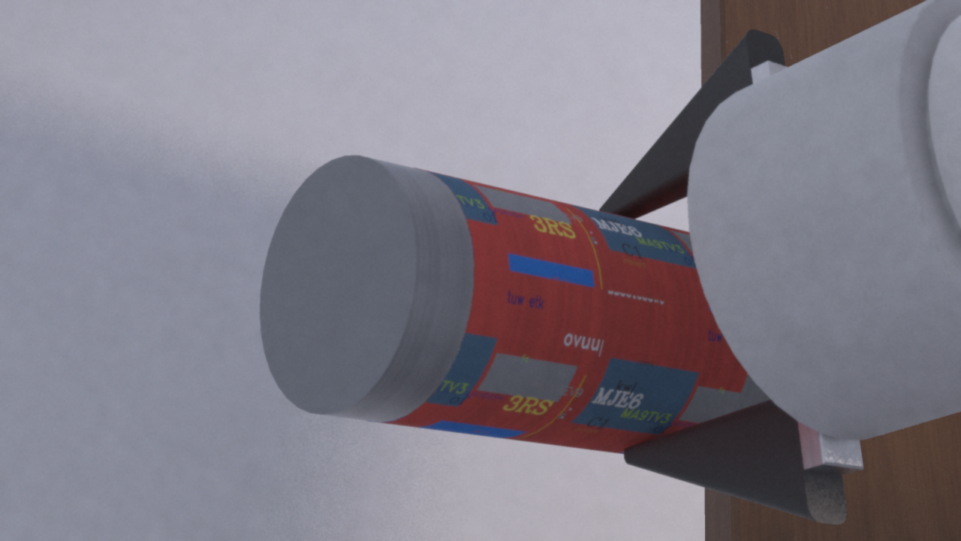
For this image, is the camera closer to the surface at (113, 206) or not, when compared with the surface at (753, 423)? Write 1 for yes and 0 for no. -> 0
From the camera's point of view, is the surface at (244, 478) or the bottle located at (489, 312) farther away? -> surface at (244, 478)
Along the viewing direction, how far away is the surface at (789, 110) (cm)? Number only. -> 39.2
Quick one: depth of the surface at (233, 105) (cm)? Number only. -> 187.0
Say which is more distant from the camera: the surface at (902, 6) or the surface at (881, 261). -> surface at (902, 6)
Using depth, how far is the bottle located at (489, 312) from the surface at (789, 110) (cm)? Number only. -> 7.3
If you stretched a string from the surface at (233, 105) straight to the surface at (113, 206), how long would it be (cm)? Number only. -> 19.9
